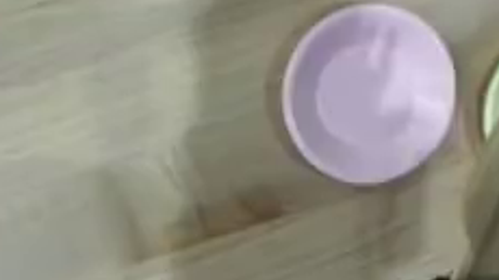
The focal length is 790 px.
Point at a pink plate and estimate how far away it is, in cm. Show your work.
Location: (372, 72)
Edges: (368, 5), (368, 183)
Apparent size = 183 − 5 = 178 px
Physical size ≈ 7.8 cm
Distance = focal length × physical size / apparent size = 790 × 7.8 / 178 = 34.6 cm
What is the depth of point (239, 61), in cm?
34.8
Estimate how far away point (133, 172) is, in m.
0.353
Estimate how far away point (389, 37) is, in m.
0.349
